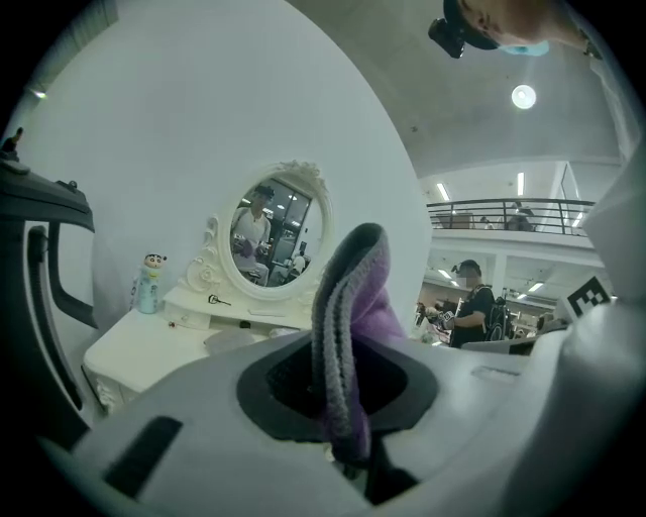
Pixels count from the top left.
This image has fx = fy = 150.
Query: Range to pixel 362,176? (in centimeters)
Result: 94.5 centimeters
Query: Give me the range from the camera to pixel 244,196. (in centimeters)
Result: 60.6 centimeters
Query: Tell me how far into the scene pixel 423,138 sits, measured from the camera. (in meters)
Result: 3.345 meters
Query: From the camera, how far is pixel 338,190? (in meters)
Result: 0.846 meters
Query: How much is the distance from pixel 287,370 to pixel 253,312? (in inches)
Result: 24.4 inches
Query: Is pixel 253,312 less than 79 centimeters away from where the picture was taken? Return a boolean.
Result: True
